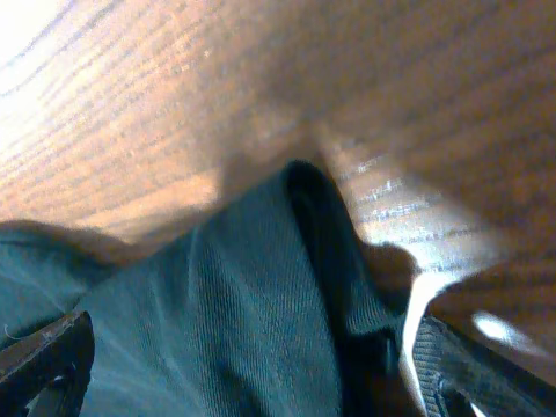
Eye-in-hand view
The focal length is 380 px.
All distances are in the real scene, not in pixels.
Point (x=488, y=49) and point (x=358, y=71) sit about 2.7 cm from each other.
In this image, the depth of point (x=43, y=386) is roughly 7.2 cm.
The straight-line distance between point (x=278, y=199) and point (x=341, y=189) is 2.0 cm.
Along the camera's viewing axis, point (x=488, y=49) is 7.9 cm out.
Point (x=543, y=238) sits 8.1 cm from the camera.
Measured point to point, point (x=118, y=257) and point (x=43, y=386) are 9.7 cm apart.
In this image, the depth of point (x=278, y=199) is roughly 9.2 cm.
